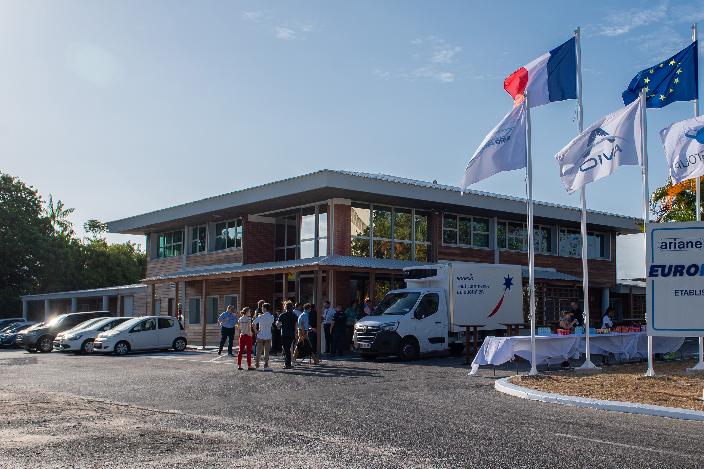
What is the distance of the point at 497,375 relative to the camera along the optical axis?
16.0 meters

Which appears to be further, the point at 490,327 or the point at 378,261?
the point at 378,261

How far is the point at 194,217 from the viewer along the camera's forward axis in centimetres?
3487

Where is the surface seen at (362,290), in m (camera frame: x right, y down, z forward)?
(0.45, 2.24, 29.05)

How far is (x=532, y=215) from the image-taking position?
87.1 feet

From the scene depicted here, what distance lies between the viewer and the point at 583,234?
15.5m

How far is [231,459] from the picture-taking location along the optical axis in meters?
7.08

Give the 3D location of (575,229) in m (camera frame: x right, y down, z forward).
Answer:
(11.59, -0.23, 36.67)

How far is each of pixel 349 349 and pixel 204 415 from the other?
15.1 metres

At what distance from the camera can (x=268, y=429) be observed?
29.3 feet

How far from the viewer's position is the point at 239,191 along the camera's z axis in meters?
30.4

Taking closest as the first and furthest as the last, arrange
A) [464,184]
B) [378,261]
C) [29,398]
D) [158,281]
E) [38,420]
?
[38,420]
[29,398]
[464,184]
[378,261]
[158,281]

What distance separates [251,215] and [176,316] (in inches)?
220

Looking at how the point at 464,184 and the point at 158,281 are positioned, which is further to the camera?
the point at 158,281

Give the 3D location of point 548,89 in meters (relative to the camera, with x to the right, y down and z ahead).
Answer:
(4.36, -3.21, 15.63)

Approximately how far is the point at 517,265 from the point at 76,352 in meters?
18.3

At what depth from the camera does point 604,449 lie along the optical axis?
24.2 ft

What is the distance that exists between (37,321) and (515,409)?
47.0 m

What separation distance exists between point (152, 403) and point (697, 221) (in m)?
10.2

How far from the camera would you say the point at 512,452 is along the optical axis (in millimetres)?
7258

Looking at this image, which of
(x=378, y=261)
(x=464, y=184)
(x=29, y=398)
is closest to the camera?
(x=29, y=398)

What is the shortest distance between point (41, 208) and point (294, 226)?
3294 cm
